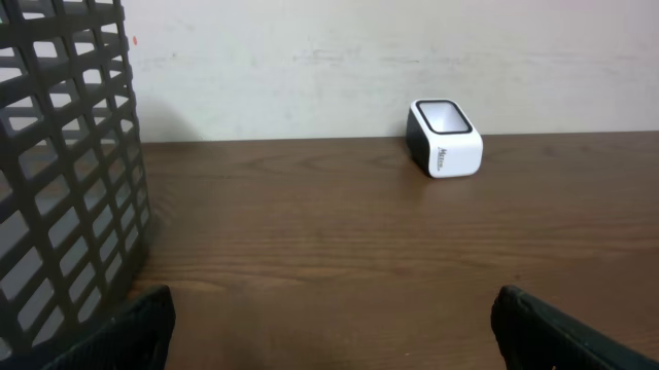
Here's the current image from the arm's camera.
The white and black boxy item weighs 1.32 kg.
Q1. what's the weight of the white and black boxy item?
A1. 1.32 kg

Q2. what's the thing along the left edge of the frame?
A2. It's a dark plastic lattice, like the side of a basket.

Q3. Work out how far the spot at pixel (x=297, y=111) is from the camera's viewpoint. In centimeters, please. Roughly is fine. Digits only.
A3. 61

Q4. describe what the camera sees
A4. A brown wood-grain tabletop against a whitish wall, with a small white and black boxy item near the back, a dark lattice panel on the left and two black gripper fingers at the bottom.

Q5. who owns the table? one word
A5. Unknown

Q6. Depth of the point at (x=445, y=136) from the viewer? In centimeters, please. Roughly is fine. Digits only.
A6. 49

